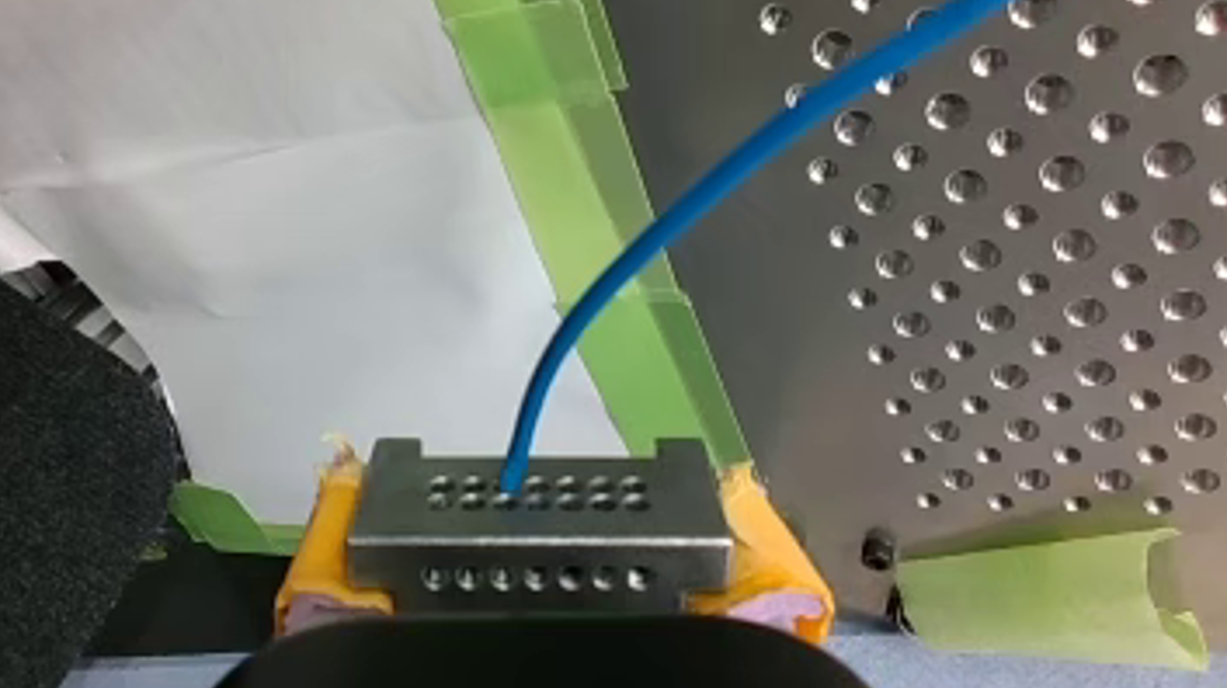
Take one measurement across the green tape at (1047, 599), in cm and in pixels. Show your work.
Actual span: about 7.7 cm
Opposite edges: (914, 628), (1156, 601)
Span in the image = sqrt((1156 - 914)^2 + (628 - 601)^2) = 244 px
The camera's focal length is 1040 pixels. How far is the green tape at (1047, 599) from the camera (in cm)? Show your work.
Distance from the camera = focal length * actual span / span in the image = 1040 * 7.7 / 244 = 32.8 cm
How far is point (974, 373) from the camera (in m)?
0.278
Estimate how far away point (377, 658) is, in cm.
8.3
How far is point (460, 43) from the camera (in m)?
0.269
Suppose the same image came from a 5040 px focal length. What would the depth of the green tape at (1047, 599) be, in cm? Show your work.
Distance from the camera = focal length * actual span / span in the image = 5040 * 7.7 / 244 = 159.0 cm
